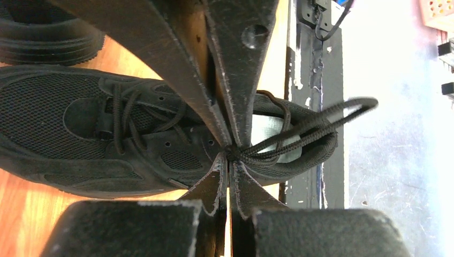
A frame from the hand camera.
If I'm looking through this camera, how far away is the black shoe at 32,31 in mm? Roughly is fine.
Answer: 150
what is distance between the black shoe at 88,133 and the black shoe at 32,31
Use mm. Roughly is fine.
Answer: 76
